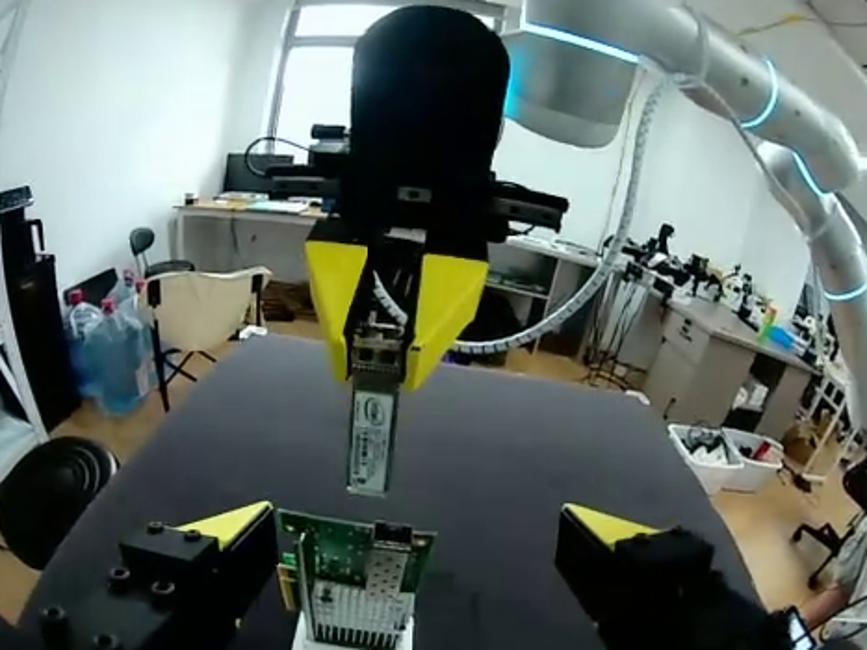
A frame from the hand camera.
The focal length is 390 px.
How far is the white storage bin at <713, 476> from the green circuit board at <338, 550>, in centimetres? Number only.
201.0
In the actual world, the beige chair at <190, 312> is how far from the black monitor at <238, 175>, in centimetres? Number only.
210.7
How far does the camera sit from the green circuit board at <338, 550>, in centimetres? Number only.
15.3
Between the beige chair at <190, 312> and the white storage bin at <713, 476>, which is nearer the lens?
beige chair
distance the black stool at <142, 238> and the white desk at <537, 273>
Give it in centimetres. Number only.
262.0
